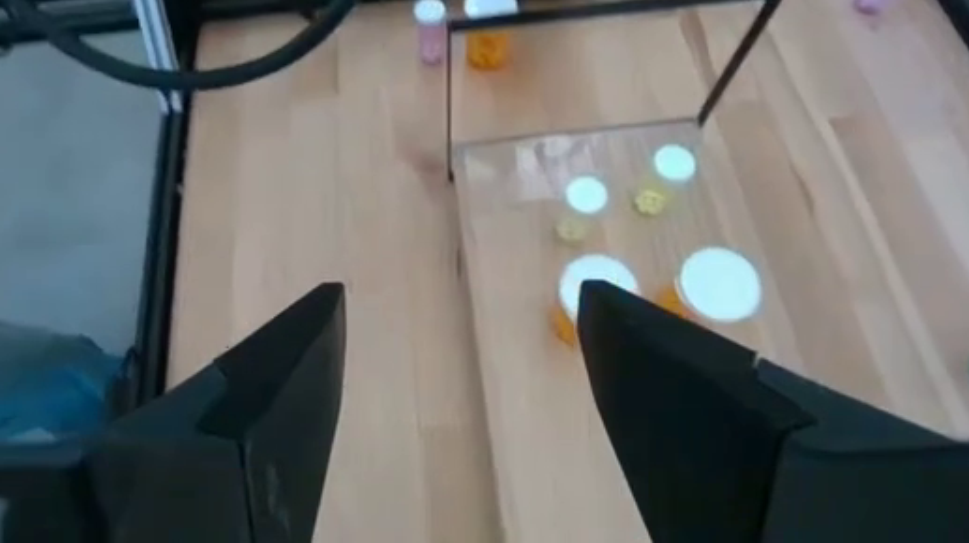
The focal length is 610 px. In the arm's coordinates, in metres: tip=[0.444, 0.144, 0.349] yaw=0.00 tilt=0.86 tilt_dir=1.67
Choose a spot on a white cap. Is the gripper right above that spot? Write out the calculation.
White cap: at (718, 278)
Where the gripper would land: (476, 470)
Offset right in the image ≈ 0.147 m
Offset up in the image ≈ 0.095 m
Image right, in the arm's axes = (cos(yaw), sin(yaw)) = (cos(0.00), sin(0.00)) = (1.000, 0.000)
Image up, in the arm's axes = (-sin(yaw), cos(yaw)) = (0.000, 1.000)
Move = offset right · image right + offset up · image up = 0.147 · (1.000, 0.000) + 0.095 · (0.000, 1.000) = (0.147, 0.095) m
New position = tip + move = (0.444, 0.144) + (0.147, 0.095) = (0.591, 0.239) m
Distance to move = √(0.147² + 0.095²) = 0.175 m
Lined up (within 0.02 m)? 0.175 ≥ 0.02, so no
